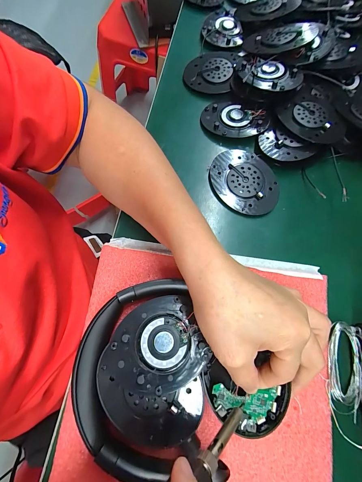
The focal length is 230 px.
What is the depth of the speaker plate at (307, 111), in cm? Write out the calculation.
Opposite edges: (296, 92), (339, 141)
Real size: about 7.8 cm
Size in the image = sqrt((339 - 296)^2 + (141 - 92)^2) = 65 px
Depth = focal length * real size / size in the image = 230 * 7.8 / 65 = 27.6 cm
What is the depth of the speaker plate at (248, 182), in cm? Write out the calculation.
Opposite edges: (209, 182), (277, 182)
Real size: about 7.9 cm
Size in the image = 277 - 209 = 68 px
Depth = focal length * real size / size in the image = 230 * 7.9 / 68 = 26.7 cm
